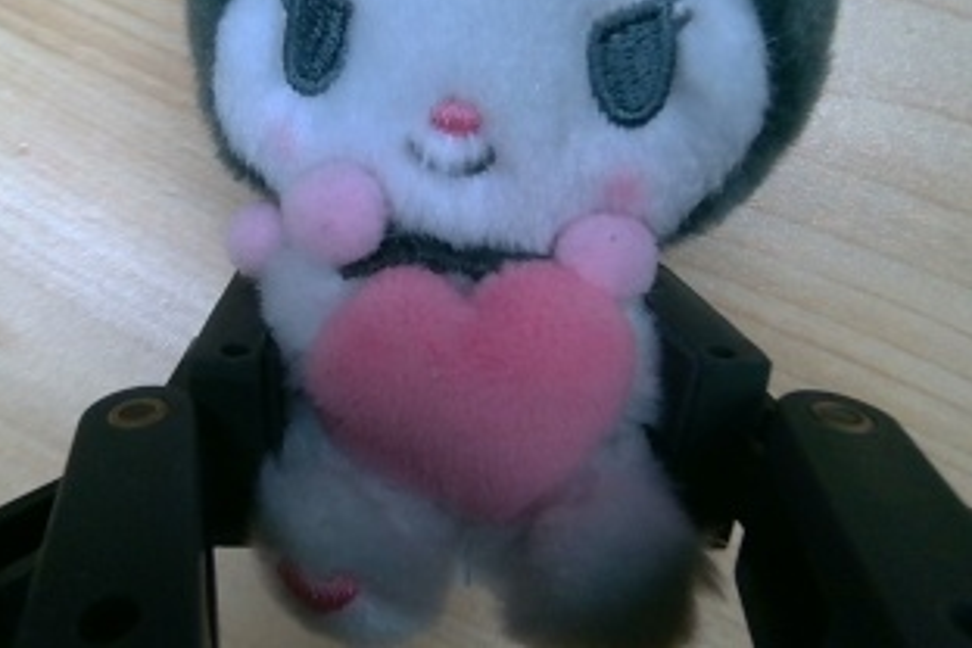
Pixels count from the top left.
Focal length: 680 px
Input: Does the pink heart at [468, 387] stretch wider than 1.3 cm? Yes or no?
Output: yes
Input: From where this photo was taken, how far away is the pink heart at [468, 387]? I need it in centimeters.
Output: 7 cm
